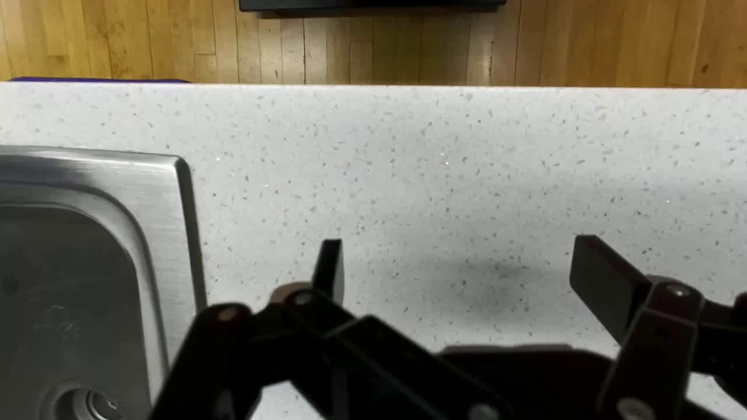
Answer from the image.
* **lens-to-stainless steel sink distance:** 17.1 inches.
